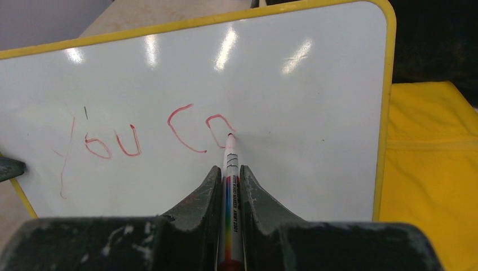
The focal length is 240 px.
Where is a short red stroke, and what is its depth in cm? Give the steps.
Pixel: (90, 140)
Opposite edges: (84, 139), (111, 157)
Span in pixels = √((111 - 84)² + (157 - 139)²) = 32 px
Physical span ≈ 2.8 cm
Depth = focal length · physical span / span in pixels = 240 · 2.8 / 32 = 21.0 cm
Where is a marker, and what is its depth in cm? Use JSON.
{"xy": [229, 252], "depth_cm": 8.7}
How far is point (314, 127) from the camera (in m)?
0.195
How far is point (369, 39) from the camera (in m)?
0.167
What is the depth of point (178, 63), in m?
0.184
